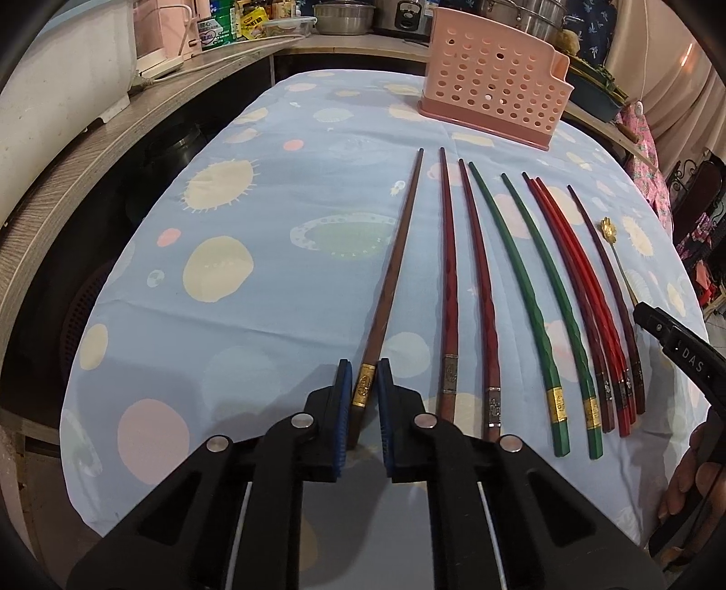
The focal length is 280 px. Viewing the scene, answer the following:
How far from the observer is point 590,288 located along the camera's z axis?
6.21 inches

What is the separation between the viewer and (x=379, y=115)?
0.271 m

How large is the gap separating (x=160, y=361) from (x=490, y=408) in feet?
0.568

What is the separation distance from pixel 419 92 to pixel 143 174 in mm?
499

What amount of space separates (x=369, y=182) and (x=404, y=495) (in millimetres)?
200

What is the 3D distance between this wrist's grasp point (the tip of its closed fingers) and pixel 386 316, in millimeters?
29

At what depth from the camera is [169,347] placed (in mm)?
124

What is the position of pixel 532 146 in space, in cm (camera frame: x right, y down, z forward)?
(21.7, -19.1, 27.5)

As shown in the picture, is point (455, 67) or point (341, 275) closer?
point (341, 275)

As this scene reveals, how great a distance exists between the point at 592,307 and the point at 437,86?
0.917 ft

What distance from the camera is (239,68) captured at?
0.912 ft

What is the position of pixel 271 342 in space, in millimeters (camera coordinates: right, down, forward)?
(-46, 24, 132)

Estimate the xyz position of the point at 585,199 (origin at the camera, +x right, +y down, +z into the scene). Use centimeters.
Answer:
(24.7, -10.6, 22.5)

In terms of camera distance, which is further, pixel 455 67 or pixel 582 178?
pixel 582 178

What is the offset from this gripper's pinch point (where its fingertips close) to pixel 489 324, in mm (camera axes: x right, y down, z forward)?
(69, -18, 11)

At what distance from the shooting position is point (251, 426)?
11.0 centimetres

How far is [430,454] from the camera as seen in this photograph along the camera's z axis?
0.210 ft

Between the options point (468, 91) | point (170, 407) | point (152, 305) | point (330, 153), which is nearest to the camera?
point (170, 407)

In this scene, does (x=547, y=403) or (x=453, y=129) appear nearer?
(x=547, y=403)

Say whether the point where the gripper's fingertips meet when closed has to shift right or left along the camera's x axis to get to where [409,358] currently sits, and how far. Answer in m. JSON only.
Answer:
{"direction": "right", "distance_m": 0.022}

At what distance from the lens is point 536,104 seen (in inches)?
9.02

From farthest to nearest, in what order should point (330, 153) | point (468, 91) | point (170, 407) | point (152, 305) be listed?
1. point (468, 91)
2. point (330, 153)
3. point (152, 305)
4. point (170, 407)

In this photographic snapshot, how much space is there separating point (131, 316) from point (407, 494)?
0.603 ft

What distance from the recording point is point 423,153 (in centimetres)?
22.7

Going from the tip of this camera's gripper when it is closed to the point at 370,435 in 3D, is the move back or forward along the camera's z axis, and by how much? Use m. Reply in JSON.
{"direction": "back", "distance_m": 0.018}

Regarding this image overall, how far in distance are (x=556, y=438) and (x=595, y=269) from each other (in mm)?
149

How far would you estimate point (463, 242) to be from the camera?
0.568 feet
